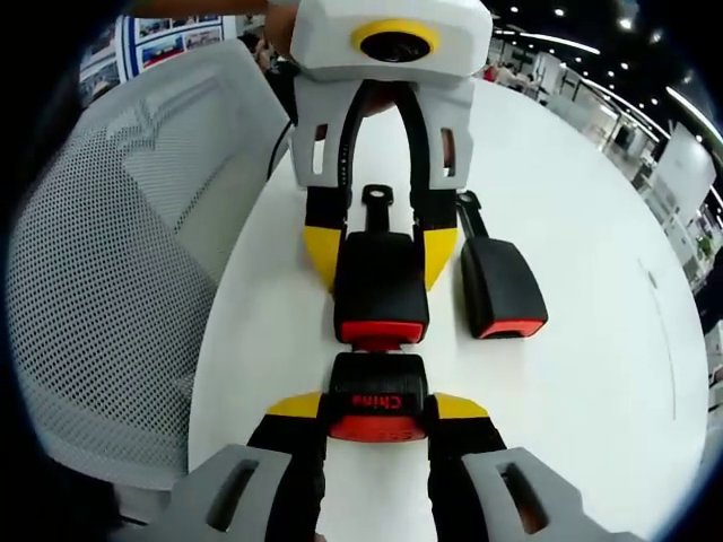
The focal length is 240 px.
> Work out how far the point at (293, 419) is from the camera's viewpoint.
I'd say 7.8 cm.
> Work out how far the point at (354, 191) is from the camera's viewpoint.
I'd say 22.9 cm.
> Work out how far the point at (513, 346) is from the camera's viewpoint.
I'd say 15.3 cm.
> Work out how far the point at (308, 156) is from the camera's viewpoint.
I'd say 11.1 cm.
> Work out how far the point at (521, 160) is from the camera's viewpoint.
I'd say 31.3 cm.
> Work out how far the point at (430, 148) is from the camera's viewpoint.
I'd say 11.4 cm.
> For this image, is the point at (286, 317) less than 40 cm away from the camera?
Yes
